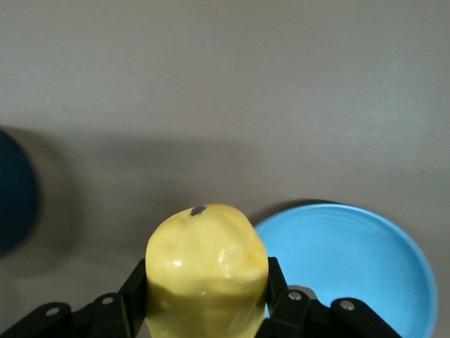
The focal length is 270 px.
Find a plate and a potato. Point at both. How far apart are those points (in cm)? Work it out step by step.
Plate: pixel (358, 267), depth ≈ 26.2 cm
Potato: pixel (206, 272), depth ≈ 12.1 cm
Difference across the image ≈ 14.6 cm
Depth difference = 26.2 − 12.1 = 14.1 cm
Straight-line distance = √(difference across the image² + depth difference²) = √(14.6² + 14.1²) = 20.3 cm
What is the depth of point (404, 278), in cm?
25.5
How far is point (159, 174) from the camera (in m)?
0.282
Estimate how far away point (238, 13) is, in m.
0.254
